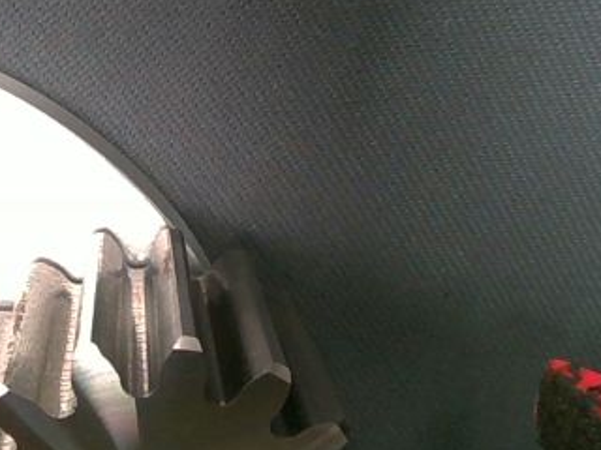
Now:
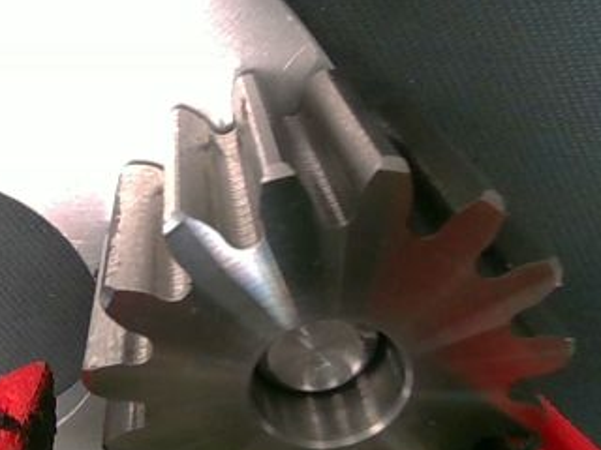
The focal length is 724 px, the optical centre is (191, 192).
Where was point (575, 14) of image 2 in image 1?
[400, 161]
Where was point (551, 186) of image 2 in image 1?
[398, 312]
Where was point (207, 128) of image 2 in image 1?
[59, 281]
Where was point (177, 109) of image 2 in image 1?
[31, 265]
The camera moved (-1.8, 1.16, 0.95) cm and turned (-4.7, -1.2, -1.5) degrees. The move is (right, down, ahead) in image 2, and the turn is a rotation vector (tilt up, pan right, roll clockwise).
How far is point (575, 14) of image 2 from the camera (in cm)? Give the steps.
Match in image 1: (400, 161)
Lens distortion: small
Without the rotation = (400, 161) rotated by (4.7, 1.2, 1.5) degrees = (420, 107)
Shift in x = 420 - 575 = -155 px
Pixels from centre = 420 - 191 = 229 px
Depth = (focal length * move right - pixels from centre * move ahead) / shift = (724 * (-1.8) - 229 * 0.95) / (-155) = (-1303.2 - 217.55) / (-155) = -1520.75 / (-155) = 9.8 cm
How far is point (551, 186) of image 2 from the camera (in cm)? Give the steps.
Match in image 1: (398, 312)
Lens distortion: small
Without the rotation = (398, 312) rotated by (4.7, 1.2, 1.5) degrees = (410, 258)
Shift in x = 410 - 551 = -141 px
Pixels from centre = 410 - 191 = 219 px
Depth = (focal length * move right - pixels from centre * move ahead) / shift = (724 * (-1.8) - 219 * 0.95) / (-141) = (-1303.2 - 208.05) / (-141) = -1511.25 / (-141) = 10.7 cm
